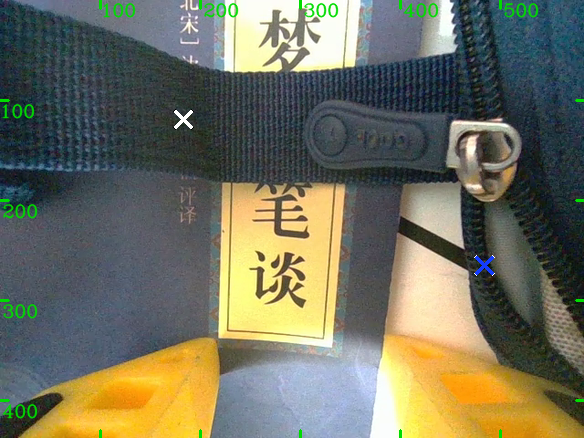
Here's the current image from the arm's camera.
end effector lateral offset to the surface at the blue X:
right 4 cm
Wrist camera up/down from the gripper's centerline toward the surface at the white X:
up
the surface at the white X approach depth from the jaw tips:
1 cm
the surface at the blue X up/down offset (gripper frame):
up 3 cm
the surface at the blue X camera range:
7 cm
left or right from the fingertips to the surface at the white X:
left
